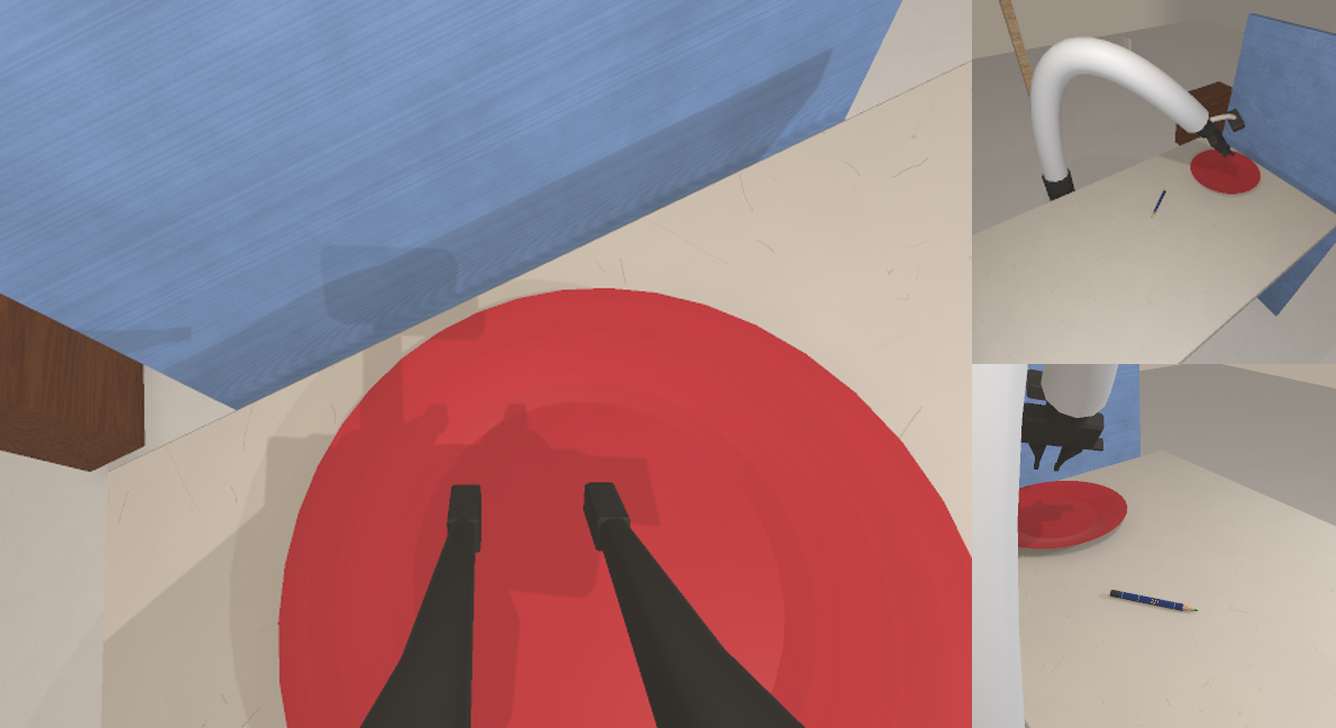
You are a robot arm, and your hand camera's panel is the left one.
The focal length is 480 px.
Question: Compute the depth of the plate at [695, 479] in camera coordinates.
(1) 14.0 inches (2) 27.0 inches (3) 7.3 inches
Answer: 3

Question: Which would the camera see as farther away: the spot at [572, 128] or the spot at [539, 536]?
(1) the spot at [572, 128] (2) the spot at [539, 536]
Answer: 1

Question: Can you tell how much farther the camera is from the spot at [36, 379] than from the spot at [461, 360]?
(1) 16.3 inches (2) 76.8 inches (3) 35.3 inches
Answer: 3

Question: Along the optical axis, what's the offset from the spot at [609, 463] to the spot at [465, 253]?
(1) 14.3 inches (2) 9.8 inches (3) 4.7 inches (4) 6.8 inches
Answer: 4

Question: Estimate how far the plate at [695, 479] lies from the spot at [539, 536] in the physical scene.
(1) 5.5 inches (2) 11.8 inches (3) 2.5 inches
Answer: 3

